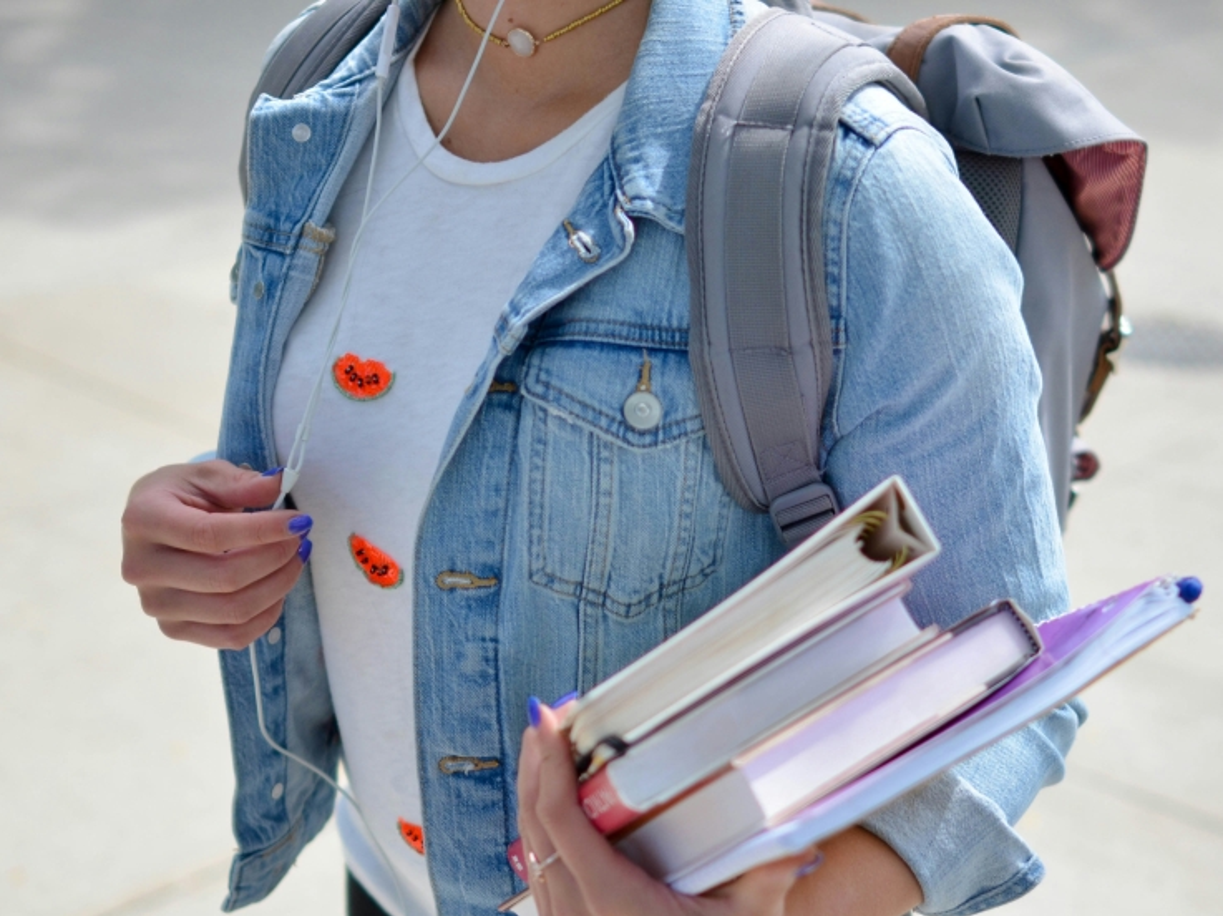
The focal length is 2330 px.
Prompt: Please tell me whether the jacket cuff at (973,827) or the stack of books is farther from the camera. Return JSON.
Response: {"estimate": "jacket cuff"}

Prompt: Please report the distance between the lens and the white t-shirt. Answer in centimeters. Return JSON.
Response: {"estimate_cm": 112.0}

Prompt: What's the as-the-crow-flies distance from the jacket cuff at (973,827) to the jacket chest pocket at (618,478)? Answer in centimeters. Return JSON.
Response: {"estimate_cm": 22.4}

